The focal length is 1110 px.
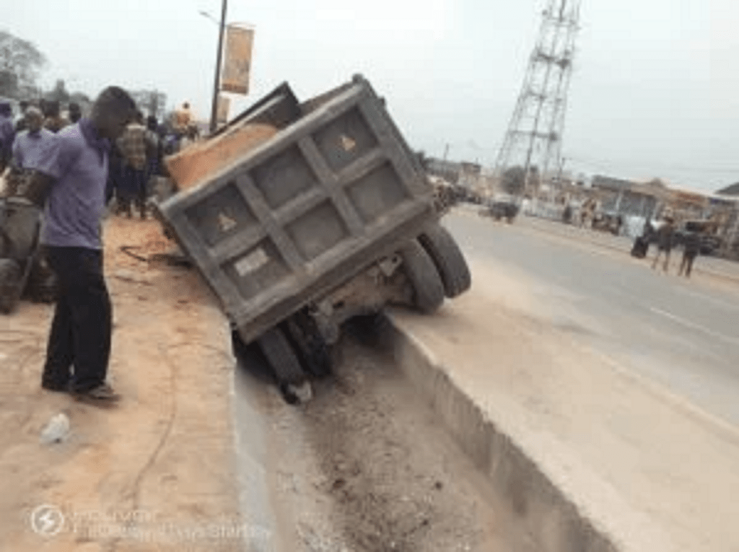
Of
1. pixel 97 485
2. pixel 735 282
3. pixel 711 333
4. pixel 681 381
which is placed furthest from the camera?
pixel 735 282

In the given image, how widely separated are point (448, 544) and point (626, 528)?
4.91 ft

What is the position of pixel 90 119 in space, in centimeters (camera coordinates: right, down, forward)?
(-166, -93, 662)

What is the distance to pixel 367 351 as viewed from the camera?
12039 mm

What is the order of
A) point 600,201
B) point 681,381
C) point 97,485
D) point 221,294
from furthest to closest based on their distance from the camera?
point 600,201
point 681,381
point 221,294
point 97,485

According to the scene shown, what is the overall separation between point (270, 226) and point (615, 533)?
189 inches

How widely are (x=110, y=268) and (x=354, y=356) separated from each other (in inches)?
117

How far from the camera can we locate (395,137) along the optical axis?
33.1 ft

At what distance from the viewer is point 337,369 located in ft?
37.7

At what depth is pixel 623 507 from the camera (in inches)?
252

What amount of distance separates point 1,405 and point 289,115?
5.57 m

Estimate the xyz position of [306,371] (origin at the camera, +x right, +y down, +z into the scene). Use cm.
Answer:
(-63, 96, 1116)

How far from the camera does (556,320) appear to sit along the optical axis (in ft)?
49.9

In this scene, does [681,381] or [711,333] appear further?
[711,333]

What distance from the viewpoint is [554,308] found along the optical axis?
55.4ft

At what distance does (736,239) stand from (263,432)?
51742 millimetres

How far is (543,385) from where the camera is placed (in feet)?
31.9

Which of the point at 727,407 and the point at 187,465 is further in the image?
the point at 727,407

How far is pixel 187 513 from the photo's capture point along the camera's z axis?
5414mm

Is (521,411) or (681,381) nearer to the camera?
(521,411)

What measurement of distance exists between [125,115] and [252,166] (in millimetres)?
3156

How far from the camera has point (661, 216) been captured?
199 feet

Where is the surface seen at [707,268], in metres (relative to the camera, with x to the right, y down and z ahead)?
(12.59, -0.27, 41.47)
